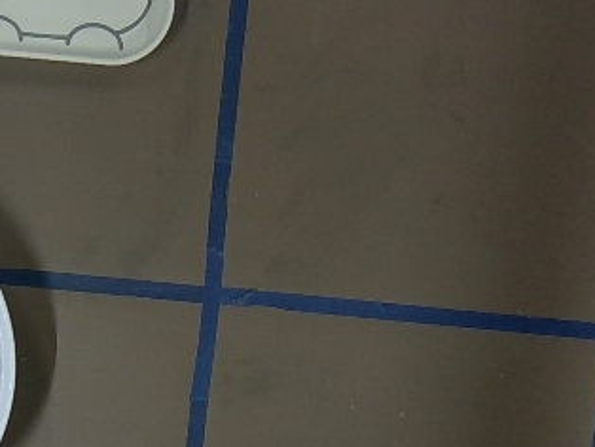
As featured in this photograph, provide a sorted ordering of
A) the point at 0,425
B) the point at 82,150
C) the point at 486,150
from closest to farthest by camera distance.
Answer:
the point at 0,425 → the point at 82,150 → the point at 486,150

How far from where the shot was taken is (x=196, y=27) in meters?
0.504

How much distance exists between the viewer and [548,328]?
0.535m

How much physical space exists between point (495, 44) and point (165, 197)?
0.207 m

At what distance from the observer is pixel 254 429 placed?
51.2cm

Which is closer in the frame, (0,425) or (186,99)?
(0,425)

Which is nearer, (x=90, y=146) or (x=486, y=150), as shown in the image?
(x=90, y=146)

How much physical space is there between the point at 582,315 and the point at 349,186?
15.7cm

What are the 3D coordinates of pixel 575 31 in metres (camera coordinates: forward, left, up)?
(0.535, -0.156, 0.108)

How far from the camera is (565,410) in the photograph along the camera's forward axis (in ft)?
1.763

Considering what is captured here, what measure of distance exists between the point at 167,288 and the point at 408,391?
15.4 centimetres

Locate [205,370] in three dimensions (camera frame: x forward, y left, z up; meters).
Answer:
(0.507, 0.053, -0.085)

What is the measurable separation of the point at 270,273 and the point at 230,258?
0.081 ft

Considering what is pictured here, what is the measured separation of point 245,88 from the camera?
508 millimetres

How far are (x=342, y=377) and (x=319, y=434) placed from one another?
0.036 metres

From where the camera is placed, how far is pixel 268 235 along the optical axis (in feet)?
1.678

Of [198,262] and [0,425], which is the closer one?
[0,425]

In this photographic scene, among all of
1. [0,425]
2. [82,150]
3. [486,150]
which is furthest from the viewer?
[486,150]

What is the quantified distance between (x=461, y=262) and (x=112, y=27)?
0.789 ft

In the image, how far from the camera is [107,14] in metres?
0.494

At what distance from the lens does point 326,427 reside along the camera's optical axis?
0.518 m

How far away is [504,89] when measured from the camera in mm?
529

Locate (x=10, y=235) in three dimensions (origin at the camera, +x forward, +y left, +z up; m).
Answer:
(0.491, 0.164, -0.006)
